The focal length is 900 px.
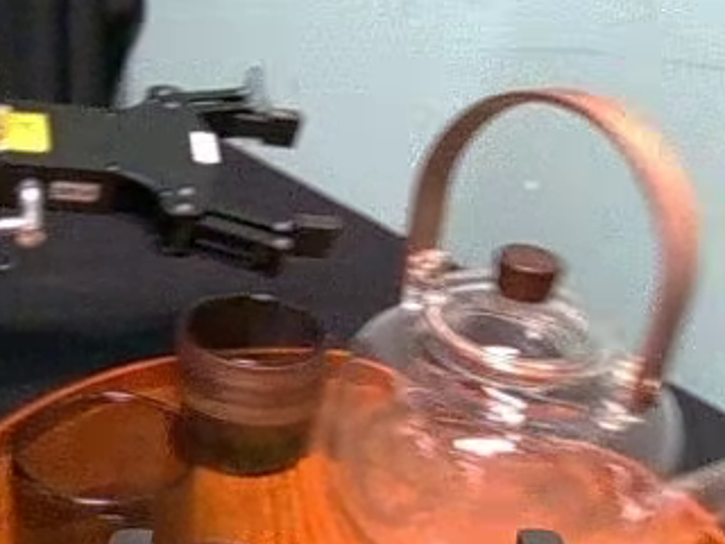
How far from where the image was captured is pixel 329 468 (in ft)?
1.345

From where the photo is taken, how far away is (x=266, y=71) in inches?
33.59

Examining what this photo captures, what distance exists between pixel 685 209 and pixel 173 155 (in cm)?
21.0

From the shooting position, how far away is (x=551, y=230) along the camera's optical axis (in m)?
0.615

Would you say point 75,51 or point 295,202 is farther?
point 75,51

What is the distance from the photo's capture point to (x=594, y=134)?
577 mm

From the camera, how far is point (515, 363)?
1.105 ft

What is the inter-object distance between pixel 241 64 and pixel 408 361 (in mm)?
594

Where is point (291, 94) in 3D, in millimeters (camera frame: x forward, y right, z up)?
(825, -67, 164)

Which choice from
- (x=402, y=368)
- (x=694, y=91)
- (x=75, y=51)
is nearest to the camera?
(x=402, y=368)

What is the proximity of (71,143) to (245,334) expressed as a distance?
124 mm

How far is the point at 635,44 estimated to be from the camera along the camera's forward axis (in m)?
0.546

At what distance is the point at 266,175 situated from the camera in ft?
2.683

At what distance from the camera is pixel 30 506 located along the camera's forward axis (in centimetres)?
28.6

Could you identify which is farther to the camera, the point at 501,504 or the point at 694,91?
the point at 694,91

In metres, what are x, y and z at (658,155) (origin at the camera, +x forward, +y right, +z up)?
(0.305, 0.098, 0.039)

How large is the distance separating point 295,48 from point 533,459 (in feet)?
1.867

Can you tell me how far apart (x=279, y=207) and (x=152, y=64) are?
0.387 m

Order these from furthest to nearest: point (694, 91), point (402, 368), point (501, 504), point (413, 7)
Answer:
point (413, 7)
point (694, 91)
point (402, 368)
point (501, 504)

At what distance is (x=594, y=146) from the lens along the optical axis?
578 millimetres

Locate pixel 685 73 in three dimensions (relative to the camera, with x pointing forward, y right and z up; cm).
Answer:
(52.3, 18.4, 11.3)

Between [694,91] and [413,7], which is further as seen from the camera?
[413,7]

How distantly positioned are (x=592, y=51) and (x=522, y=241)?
0.138 meters
